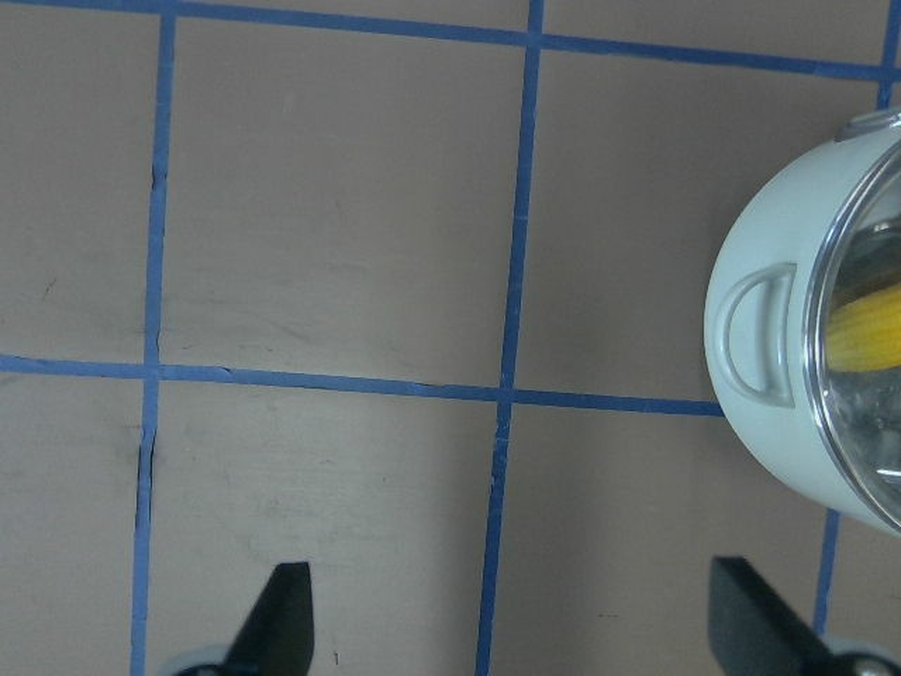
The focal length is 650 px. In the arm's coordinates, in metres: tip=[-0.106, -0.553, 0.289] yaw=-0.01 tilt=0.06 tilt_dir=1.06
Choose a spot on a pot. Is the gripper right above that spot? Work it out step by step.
Pot: pixel (762, 379)
Spot straight below the gripper: (461, 401)
Offset right in the image ≈ 0.155 m
Offset up in the image ≈ 0.026 m
Image right, in the arm's axes = (cos(yaw), sin(yaw)) = (cos(-0.01), sin(-0.01)) = (1.000, -0.010)
Image up, in the arm's axes = (-sin(yaw), cos(yaw)) = (0.010, 1.000)
Move = offset right × image right + offset up × image up = 0.155 × (1.000, -0.010) + 0.026 × (0.010, 1.000) = (0.155, 0.024) m
New position = tip + move = (-0.106, -0.553) + (0.155, 0.024) = (0.049, -0.529) m
Distance to move = √(0.155² + 0.024²) = 0.157 m
Lined up (within 0.02 m)? 0.157 ≥ 0.02, so no
